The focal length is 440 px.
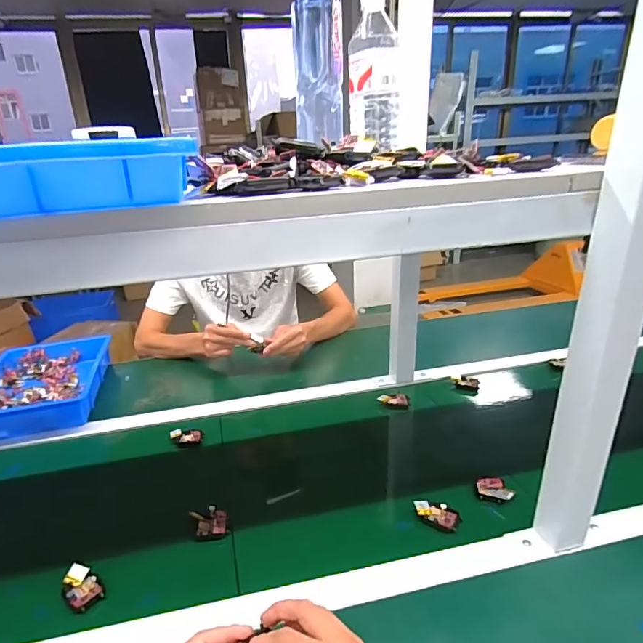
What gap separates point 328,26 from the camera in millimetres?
543

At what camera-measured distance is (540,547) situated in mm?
514

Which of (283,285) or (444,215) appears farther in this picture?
(283,285)

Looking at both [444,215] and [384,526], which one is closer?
[444,215]

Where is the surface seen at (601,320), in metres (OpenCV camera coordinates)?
(0.257, 0.001, 0.424)

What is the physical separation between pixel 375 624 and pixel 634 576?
28.5 centimetres

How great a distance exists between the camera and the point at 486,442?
0.843 m

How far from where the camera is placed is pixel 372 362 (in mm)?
1196

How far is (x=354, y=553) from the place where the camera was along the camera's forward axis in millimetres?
552

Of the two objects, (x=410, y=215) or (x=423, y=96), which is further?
(x=423, y=96)

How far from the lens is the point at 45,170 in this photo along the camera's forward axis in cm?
28.5

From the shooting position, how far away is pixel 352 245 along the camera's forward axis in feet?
1.190

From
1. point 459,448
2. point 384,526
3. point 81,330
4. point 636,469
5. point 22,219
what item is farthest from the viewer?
point 81,330

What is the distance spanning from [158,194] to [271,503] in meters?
0.959

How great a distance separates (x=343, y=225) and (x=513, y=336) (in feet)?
6.395

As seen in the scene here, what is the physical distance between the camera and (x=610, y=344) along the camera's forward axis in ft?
1.390

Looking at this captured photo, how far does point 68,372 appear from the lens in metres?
0.947

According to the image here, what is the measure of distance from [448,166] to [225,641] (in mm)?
461

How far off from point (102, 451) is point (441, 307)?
2.459m

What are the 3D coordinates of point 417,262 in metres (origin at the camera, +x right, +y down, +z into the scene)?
(0.168, -0.103, 0.799)

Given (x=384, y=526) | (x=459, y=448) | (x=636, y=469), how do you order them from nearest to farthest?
(x=384, y=526), (x=636, y=469), (x=459, y=448)

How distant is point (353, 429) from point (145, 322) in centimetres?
60.1

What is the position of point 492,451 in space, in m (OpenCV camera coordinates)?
(0.320, 0.247, 0.836)
